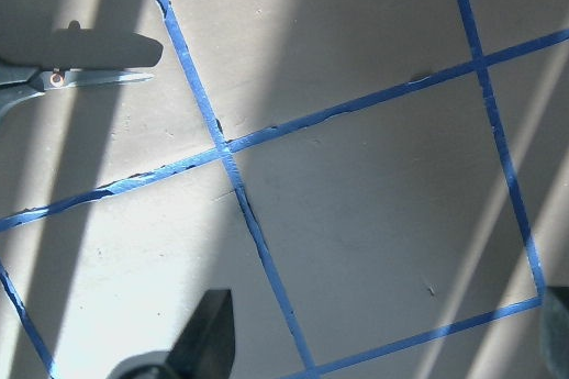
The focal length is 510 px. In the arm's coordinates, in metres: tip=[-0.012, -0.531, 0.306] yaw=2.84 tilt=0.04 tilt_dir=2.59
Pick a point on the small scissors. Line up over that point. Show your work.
Small scissors: at (15, 84)
Where the gripper would land: (358, 138)
Gap right in the image ≈ -0.285 m
Gap up in the image ≈ 0.054 m
Image right, in the arm's axes = (cos(yaw), sin(yaw)) = (cos(2.84), sin(2.84)) = (-0.955, 0.297)
Image up, in the arm's axes = (-sin(yaw), cos(yaw)) = (-0.297, -0.955)
Move = gap right · image right + gap up · image up = -0.285 · (-0.955, 0.297) + 0.054 · (-0.297, -0.955) = (0.256, -0.136) m
New position = tip + move = (-0.012, -0.531) + (0.256, -0.136) = (0.244, -0.667) m
Distance to move = √(0.256² + (-0.136)²) = 0.290 m
Already lined up (within 0.02 m)? 0.290 ≥ 0.02, so no
